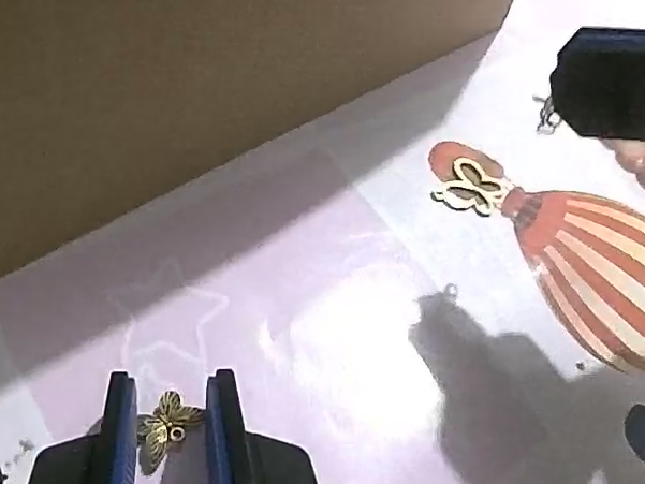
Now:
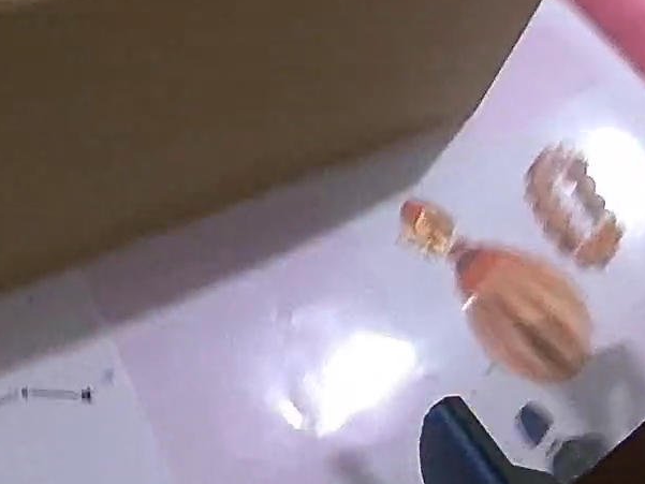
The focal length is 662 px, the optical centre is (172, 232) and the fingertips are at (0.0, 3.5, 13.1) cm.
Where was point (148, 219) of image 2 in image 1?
[68, 212]
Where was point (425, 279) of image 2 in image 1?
[476, 248]
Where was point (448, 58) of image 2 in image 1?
out of view
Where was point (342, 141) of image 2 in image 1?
[337, 74]
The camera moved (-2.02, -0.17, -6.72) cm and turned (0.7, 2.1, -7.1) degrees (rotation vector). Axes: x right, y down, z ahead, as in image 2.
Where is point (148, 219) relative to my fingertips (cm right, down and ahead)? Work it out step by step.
Same point in image 1: (68, 212)
Lens distortion: small
With the camera's turn undone = (68, 212) rotated by (-0.7, -2.1, 7.1) degrees = (46, 206)
Parallax in x = 46 - 148 = -102 px
Pixels from centre = 46 - 172 = -126 px
Depth = (focal length × move right - pixels from centre × move ahead) / parallax = (662 × (-2.02) - (-126) × (-6.72)) / (-102) = (-1337.24 - 846.72) / (-102) = -2183.96 / (-102) = 21.4 cm
Right of the camera = (x - centre x) × depth / focal length = (148 - 172) × 21.4 / 662 = -0.8 cm
Down from the camera = (y - centre y) × depth / focal length = (219 - 232) × 21.4 / 662 = -0.4 cm
Offset = (right, down, depth) - fingertips = (-0.8, -0.4, 21.4) - (0.0, 3.5, 13.1) = (-0.8, -3.9, 8.3) cm
Between the fingers? no
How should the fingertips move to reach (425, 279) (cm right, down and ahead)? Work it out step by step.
Same point in image 1: (476, 248)
Lens distortion: too large to triangulate
Depth by eye ≈ 22.8 cm
Right of the camera ≈ 9.2 cm
Down from the camera ≈ 1.7 cm
Offset = (right, down, depth) - fingertips = (9.2, 1.7, 22.8) - (0.0, 3.5, 13.1) = (9.2, -1.8, 9.7) cm
Between the fingers? no
